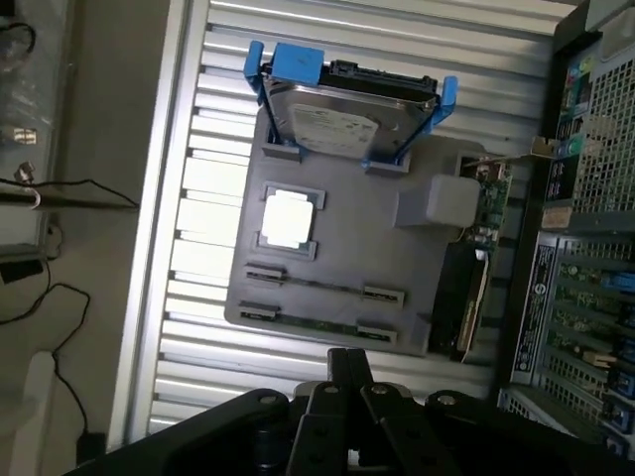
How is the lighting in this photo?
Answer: It is uneven, with bright glare on the metal surface and dimmer areas around the edges.
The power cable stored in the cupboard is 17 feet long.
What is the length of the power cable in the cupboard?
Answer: The power cable in the cupboard is 17 feet long.
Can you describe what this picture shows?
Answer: A black gripper reaches over a grey tray holding computer parts, including a hard drive in a blue bracket, on a ribbed metal surface beside an open computer chassis.
Estimate depth: the grey holder tray near (417, 288). [cm] Roughly is fine. Format: JSON
Answer: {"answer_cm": 37}
Estimate how far from the lens the point near (474, 258) is. [cm] Roughly is fine. Format: JSON
Answer: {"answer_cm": 29}
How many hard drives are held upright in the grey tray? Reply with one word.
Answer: One
Less than 10 cm from the camera: is that where the square processor chip near (288, 218) is? Format: JSON
Answer: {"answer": false}
Work out how far the ram near (316, 322) is from the camera's viewpoint. [cm] Roughly is fine. Format: JSON
Answer: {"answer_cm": 37}
